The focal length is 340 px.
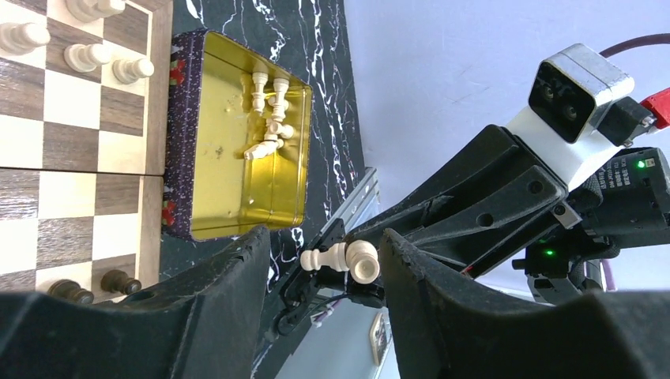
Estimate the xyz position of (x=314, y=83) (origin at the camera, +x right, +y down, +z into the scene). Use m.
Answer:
(-0.022, -0.165, 0.513)

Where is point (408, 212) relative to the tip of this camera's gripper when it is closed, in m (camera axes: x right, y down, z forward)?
(0.052, -0.005, 0.066)

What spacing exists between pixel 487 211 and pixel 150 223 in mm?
238

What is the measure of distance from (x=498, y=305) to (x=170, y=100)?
275mm

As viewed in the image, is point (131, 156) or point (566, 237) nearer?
point (131, 156)

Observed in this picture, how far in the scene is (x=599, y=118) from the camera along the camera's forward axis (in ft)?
0.612

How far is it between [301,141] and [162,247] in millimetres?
194

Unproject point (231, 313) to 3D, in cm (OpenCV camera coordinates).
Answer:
(-2.6, 3.2, 9.0)

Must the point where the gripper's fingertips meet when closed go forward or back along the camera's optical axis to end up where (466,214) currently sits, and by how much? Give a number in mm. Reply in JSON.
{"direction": "forward", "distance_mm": 54}

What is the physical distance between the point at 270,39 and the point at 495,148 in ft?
1.013

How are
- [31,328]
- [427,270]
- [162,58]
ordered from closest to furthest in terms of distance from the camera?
[31,328], [427,270], [162,58]

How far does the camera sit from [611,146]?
0.194 meters

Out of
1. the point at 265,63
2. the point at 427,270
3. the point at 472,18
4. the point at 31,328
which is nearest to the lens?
the point at 31,328

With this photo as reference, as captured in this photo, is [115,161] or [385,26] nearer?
[115,161]

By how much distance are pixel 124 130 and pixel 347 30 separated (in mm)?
494

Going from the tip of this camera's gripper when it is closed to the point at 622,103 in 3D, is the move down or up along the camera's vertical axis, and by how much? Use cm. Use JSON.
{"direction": "up", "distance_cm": 6.4}

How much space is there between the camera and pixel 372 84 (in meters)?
0.658

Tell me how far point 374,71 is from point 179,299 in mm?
638

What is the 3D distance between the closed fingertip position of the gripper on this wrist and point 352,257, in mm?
42

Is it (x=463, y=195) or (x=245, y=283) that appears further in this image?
(x=463, y=195)

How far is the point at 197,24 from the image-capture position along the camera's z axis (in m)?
0.315

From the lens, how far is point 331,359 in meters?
0.642

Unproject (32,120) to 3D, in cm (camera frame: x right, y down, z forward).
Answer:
(-16.7, -4.1, 19.0)

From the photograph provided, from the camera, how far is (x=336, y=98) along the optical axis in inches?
22.95

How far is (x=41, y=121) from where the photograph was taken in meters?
0.194

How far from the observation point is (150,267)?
10.36 inches

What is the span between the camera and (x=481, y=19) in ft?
1.750
